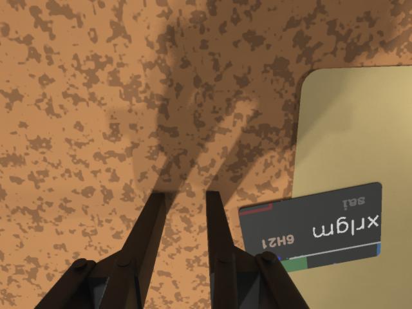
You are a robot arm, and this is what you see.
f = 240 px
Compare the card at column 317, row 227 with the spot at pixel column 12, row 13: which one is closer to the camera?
The spot at pixel column 12, row 13.
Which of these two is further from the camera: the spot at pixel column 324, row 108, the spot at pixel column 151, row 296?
The spot at pixel column 151, row 296.
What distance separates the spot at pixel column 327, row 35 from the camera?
11.8 centimeters.
